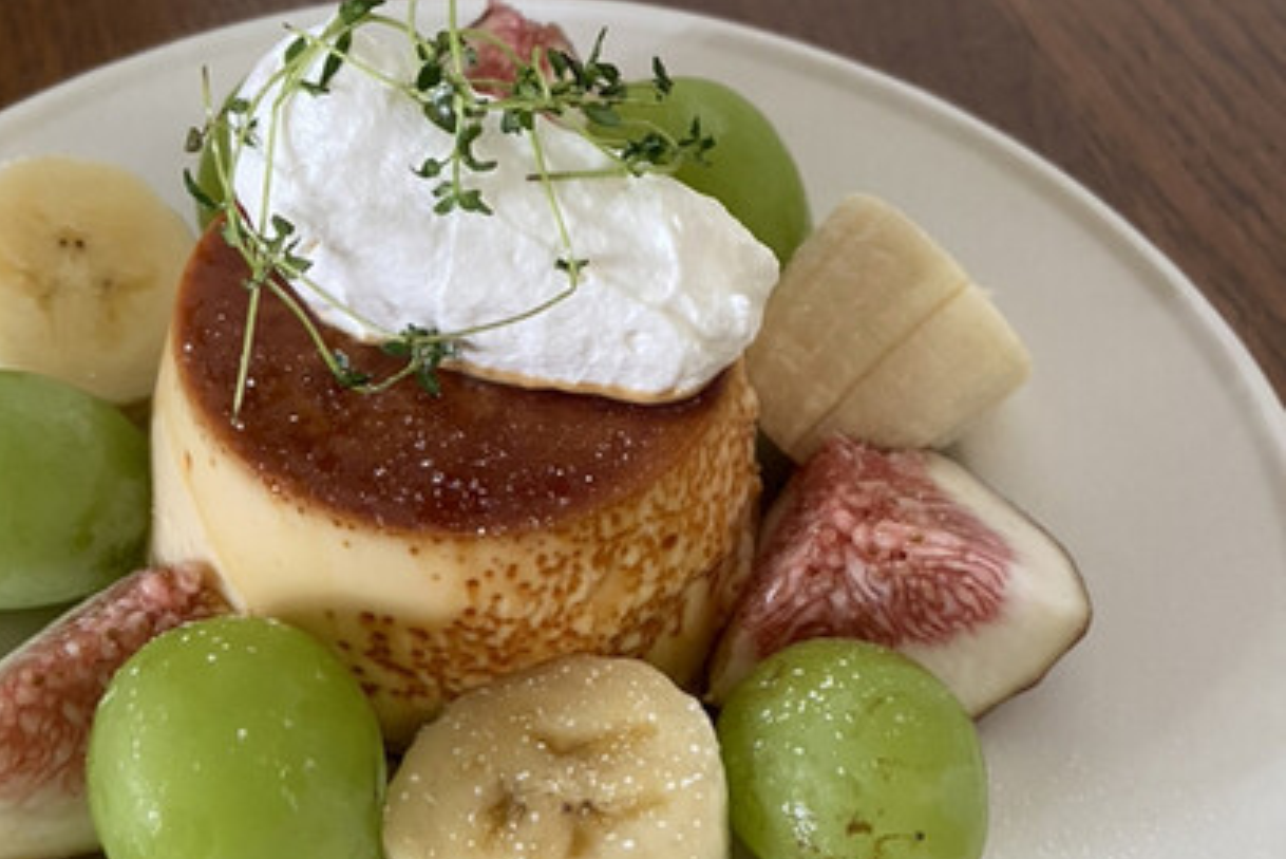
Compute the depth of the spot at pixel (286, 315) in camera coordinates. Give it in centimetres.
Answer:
Roughly 30.1 centimetres from the viewpoint.
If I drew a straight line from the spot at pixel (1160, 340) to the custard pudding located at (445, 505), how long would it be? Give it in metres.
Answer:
Roughly 0.091 metres.
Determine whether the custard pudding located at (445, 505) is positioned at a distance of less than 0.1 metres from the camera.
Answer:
No.
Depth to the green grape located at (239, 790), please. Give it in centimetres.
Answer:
About 26.0 centimetres from the camera.
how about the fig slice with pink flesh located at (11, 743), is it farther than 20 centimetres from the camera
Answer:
Yes.
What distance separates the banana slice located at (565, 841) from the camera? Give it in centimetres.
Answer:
Around 27.4 centimetres.
